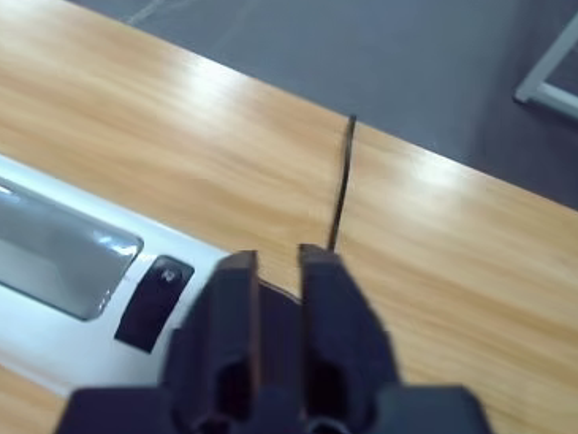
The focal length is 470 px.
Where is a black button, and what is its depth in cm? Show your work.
Pixel: (157, 293)
Endpoints: (130, 344), (175, 260)
Size in pixels = sqrt((175 - 130)^2 + (344 - 260)^2) = 95 px
True size ≈ 4.6 cm
Depth = focal length * true size / size in pixels = 470 * 4.6 / 95 = 22.8 cm
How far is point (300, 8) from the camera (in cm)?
169.1
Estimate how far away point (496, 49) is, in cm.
172.8
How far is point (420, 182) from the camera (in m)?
0.55
